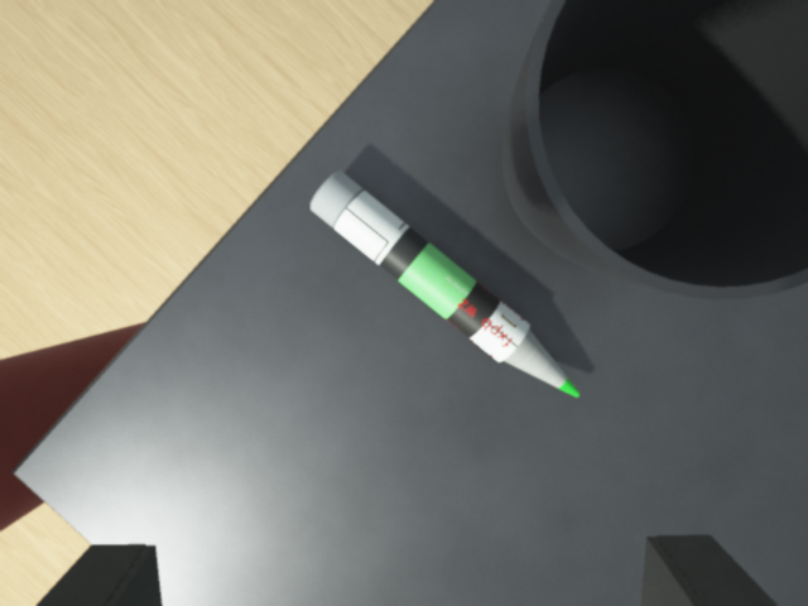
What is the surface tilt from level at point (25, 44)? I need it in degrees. 0
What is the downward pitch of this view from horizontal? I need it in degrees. 84
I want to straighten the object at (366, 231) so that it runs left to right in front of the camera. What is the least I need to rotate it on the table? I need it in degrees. 39
